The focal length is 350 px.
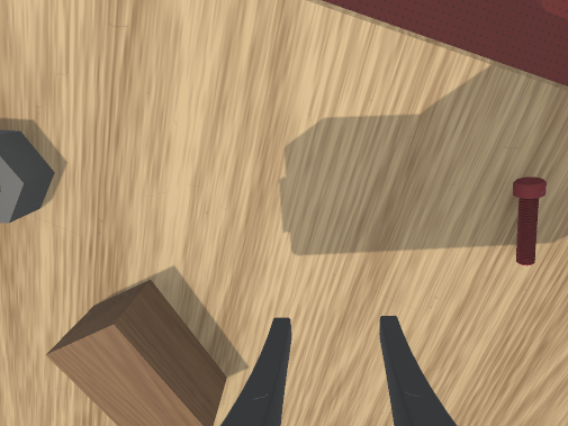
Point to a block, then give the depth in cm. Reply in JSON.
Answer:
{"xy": [143, 369], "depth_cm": 15.0}

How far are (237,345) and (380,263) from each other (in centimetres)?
8.5

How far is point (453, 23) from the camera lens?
0.711 meters

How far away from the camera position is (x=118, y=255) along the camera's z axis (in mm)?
171

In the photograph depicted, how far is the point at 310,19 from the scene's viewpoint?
0.429 ft

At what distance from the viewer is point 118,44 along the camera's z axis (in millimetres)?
140

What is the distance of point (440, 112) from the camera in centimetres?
13.7

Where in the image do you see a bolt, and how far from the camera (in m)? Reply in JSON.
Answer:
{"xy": [528, 216], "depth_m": 0.138}

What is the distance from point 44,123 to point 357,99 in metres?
0.122

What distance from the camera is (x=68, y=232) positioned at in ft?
0.554

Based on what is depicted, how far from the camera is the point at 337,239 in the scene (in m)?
0.159

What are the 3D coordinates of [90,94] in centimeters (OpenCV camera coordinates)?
(-7.1, -4.4, 14.8)

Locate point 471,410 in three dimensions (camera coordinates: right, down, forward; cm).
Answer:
(11.2, 11.7, 18.9)

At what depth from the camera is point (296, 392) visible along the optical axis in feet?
0.632
